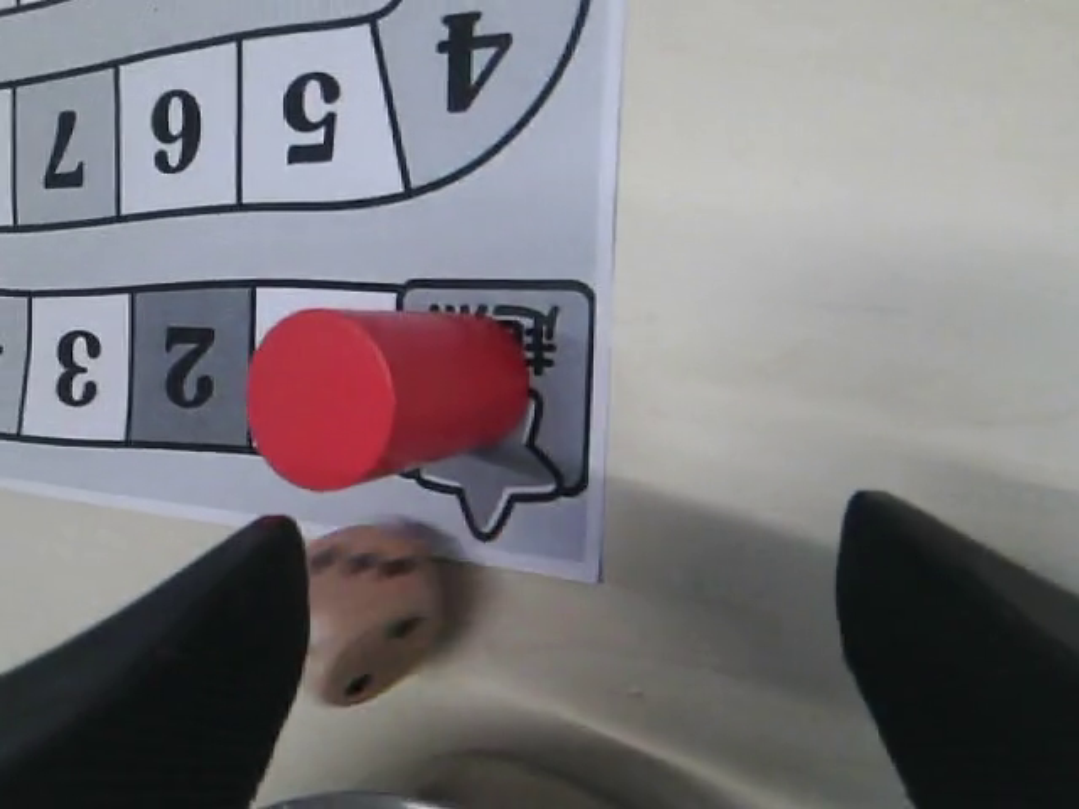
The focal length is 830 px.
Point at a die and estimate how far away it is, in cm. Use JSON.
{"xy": [376, 597], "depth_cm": 18.5}
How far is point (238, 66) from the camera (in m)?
0.227
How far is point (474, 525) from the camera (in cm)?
20.1
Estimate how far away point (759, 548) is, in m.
0.173
